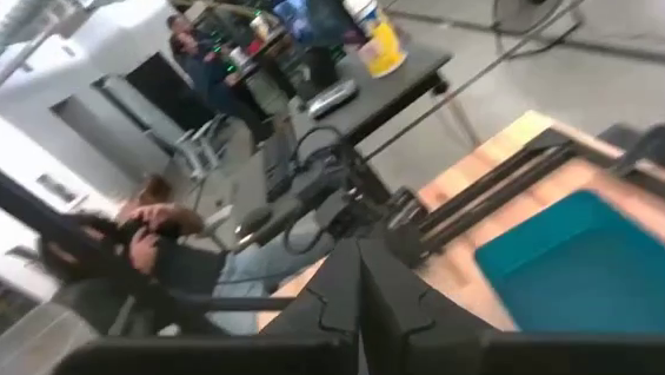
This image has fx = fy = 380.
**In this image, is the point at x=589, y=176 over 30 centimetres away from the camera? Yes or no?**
Yes

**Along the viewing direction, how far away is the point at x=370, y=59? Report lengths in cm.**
104.0 centimetres

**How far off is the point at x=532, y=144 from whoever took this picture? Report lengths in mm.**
715 millimetres

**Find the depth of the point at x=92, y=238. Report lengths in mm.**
599 millimetres

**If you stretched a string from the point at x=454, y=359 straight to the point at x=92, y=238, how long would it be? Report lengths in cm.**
68.7 centimetres

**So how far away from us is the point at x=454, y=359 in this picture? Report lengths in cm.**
4.6 centimetres

